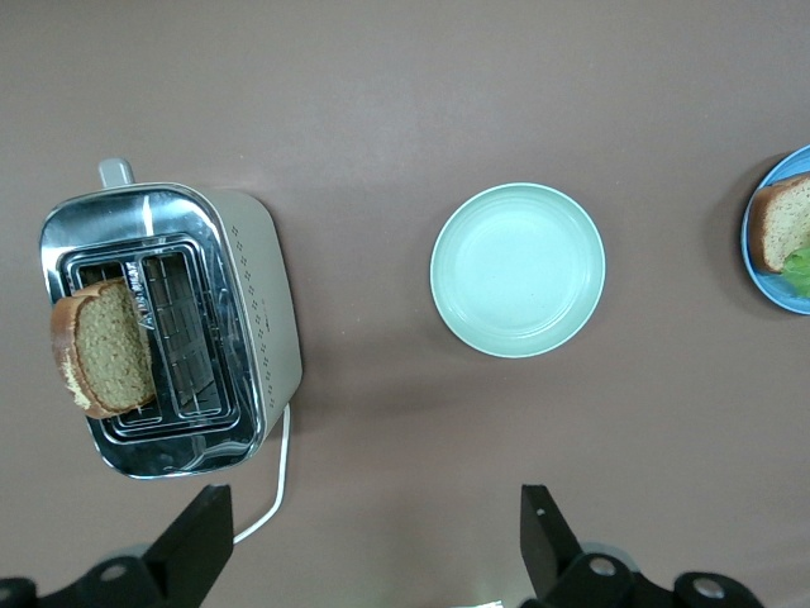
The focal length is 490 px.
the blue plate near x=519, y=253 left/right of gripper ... right
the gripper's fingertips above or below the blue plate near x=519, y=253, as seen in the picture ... below
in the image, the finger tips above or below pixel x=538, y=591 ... above
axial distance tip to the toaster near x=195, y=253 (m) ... 0.235
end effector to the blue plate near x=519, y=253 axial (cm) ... 41.4
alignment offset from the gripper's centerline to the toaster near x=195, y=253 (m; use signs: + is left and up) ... (0.161, 0.086)
